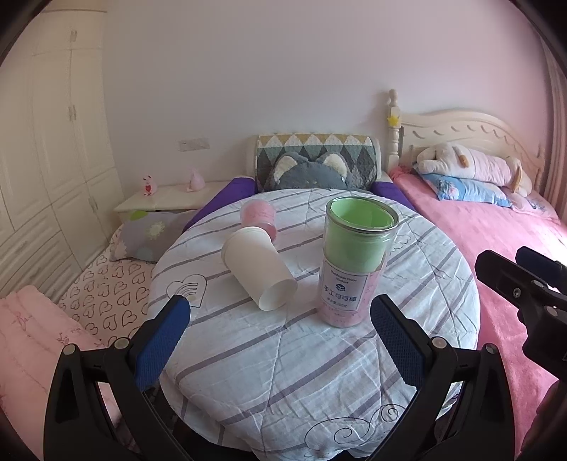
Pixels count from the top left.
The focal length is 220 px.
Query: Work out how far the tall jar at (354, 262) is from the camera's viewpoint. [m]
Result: Approx. 0.178 meters
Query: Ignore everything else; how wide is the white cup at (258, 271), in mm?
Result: Approx. 57 millimeters
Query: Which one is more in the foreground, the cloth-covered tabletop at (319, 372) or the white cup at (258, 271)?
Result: The cloth-covered tabletop
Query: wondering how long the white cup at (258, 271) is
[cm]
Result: Approx. 10.7 centimeters
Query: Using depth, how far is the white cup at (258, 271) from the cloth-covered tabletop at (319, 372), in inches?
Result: Approx. 5.0 inches
